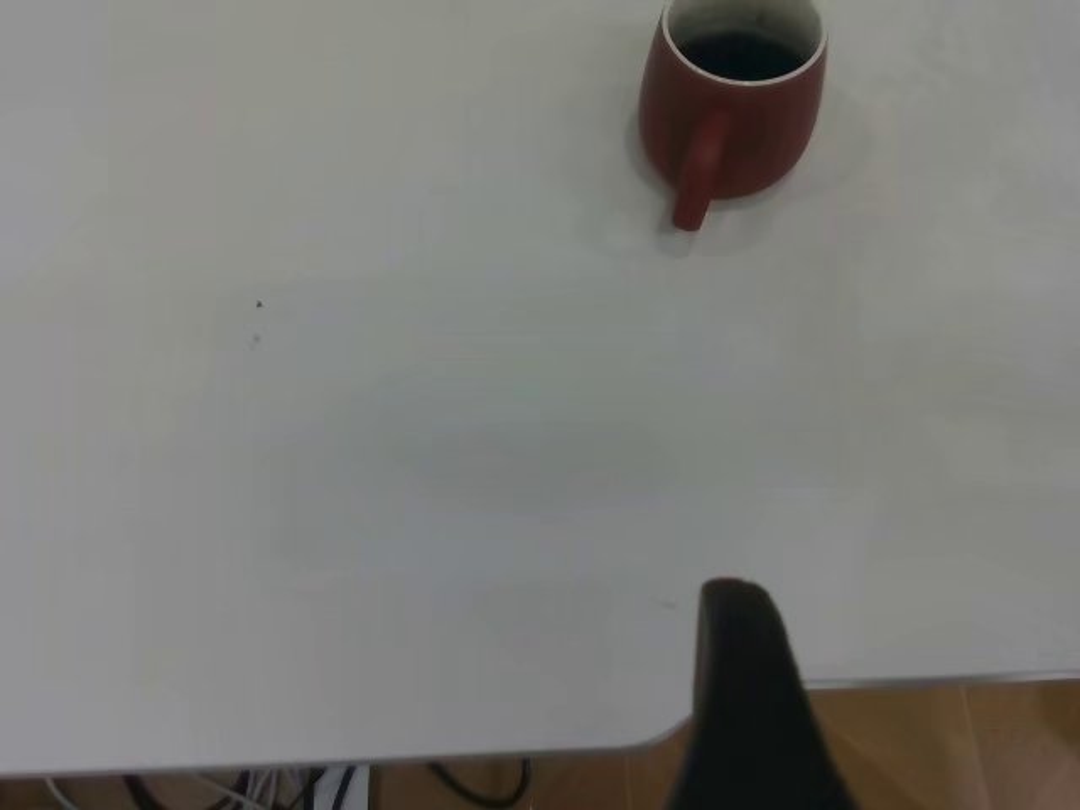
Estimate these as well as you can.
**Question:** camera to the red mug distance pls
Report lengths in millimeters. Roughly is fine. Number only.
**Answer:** 516

